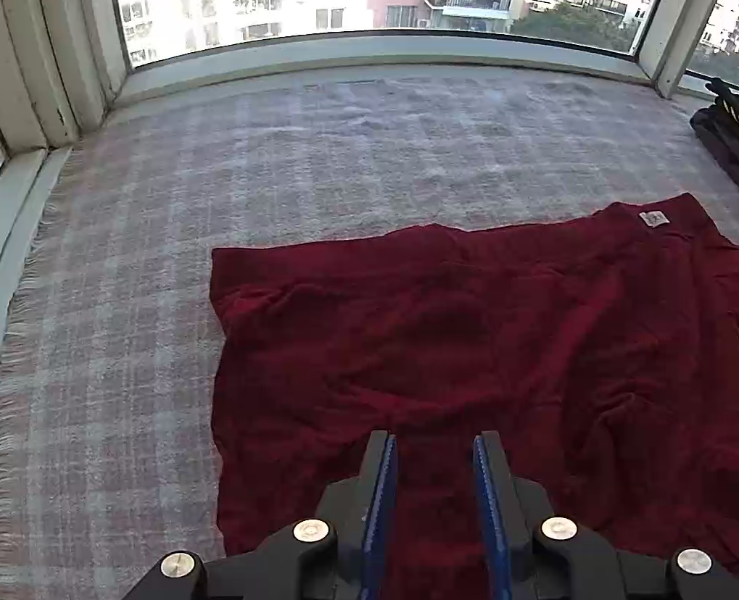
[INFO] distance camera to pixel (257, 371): 21.2 centimeters
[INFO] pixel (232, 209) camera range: 29.4 centimeters
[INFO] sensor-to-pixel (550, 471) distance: 17.9 centimeters
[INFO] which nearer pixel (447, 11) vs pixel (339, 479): pixel (339, 479)
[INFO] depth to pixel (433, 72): 42.0 centimeters
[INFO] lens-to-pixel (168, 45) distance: 38.3 centimeters
